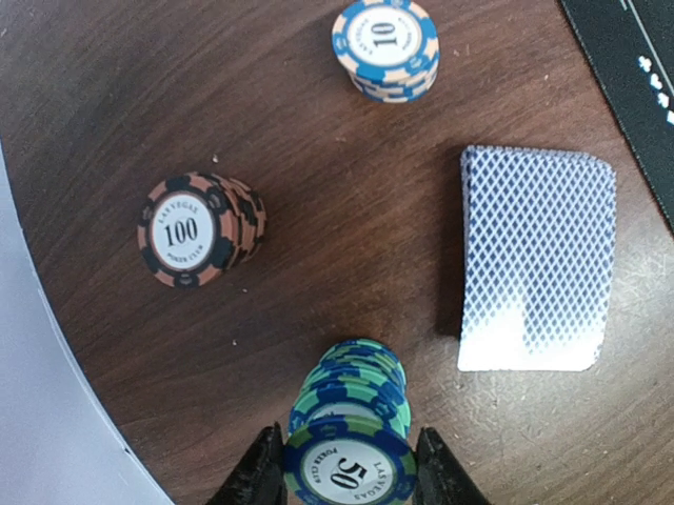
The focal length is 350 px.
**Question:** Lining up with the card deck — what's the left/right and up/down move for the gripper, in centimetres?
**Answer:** right: 7.2 / up: 3.8

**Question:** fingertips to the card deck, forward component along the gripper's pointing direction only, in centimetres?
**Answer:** 5.1

